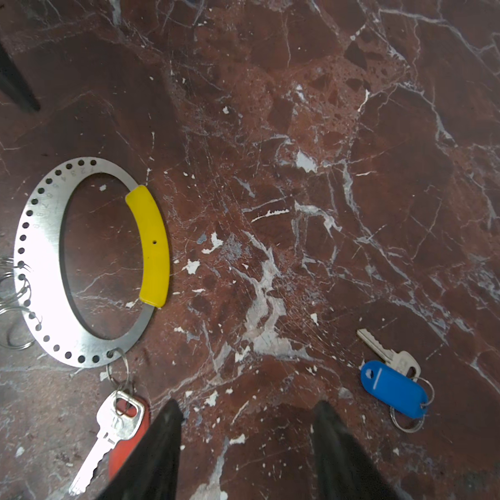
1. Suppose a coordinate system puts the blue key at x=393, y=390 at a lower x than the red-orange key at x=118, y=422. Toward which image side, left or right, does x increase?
left
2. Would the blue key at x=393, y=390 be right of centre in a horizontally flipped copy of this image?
no
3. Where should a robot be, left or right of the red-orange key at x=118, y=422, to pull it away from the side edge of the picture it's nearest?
right
